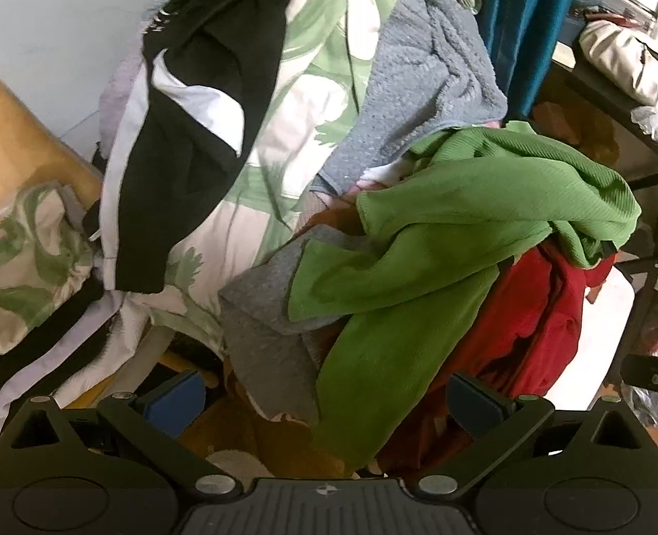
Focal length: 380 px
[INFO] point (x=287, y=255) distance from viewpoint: 0.404 m
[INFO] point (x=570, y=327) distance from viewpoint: 0.348 m
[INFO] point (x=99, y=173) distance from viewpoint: 0.456 m
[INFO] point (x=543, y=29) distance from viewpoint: 0.436 m
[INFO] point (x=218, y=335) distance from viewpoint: 0.431 m
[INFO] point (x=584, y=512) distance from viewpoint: 0.042 m
